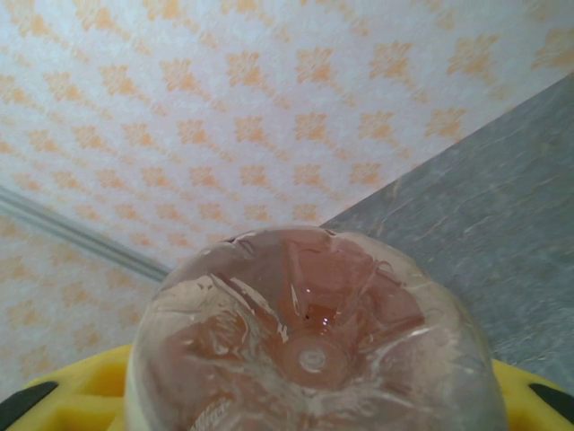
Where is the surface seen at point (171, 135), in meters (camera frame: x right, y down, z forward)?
(-0.191, -0.124, 0.561)

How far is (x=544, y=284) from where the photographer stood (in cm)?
31.9

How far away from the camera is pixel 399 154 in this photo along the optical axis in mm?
534

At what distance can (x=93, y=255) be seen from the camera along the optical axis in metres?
0.796

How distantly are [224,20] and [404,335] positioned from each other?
0.448 metres

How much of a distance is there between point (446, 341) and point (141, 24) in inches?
19.79

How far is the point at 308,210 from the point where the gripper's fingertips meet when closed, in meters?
0.563

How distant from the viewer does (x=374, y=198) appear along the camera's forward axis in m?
0.579

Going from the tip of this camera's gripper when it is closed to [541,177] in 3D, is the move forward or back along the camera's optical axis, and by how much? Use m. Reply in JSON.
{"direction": "forward", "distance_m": 0.281}

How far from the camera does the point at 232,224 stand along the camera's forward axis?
714 mm

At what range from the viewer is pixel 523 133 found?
0.421m

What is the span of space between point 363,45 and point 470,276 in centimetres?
29.6

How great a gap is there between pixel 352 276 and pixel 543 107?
1.542ft

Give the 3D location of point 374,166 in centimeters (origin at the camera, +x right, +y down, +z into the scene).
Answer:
(13.3, -7.3, 55.8)

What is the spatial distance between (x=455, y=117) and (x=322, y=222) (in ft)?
0.968

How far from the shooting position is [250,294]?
2.93 inches

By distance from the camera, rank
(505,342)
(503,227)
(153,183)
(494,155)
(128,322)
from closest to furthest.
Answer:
(505,342)
(503,227)
(494,155)
(153,183)
(128,322)

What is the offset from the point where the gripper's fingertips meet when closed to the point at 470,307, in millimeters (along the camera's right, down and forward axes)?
(187, 63, 269)

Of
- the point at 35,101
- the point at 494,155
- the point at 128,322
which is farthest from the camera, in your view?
the point at 128,322

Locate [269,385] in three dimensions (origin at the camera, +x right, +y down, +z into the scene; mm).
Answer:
(-4, 31, 62)

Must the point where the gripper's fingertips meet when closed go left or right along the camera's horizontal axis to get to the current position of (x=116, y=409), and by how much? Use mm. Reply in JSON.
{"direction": "left", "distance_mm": 30}

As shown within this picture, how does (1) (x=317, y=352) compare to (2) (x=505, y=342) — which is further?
(2) (x=505, y=342)

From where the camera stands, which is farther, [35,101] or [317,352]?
[35,101]

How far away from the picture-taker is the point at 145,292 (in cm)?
83.9

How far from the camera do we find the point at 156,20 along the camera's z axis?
43.0cm

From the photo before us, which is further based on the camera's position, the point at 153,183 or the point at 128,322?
the point at 128,322

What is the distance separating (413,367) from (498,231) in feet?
1.245
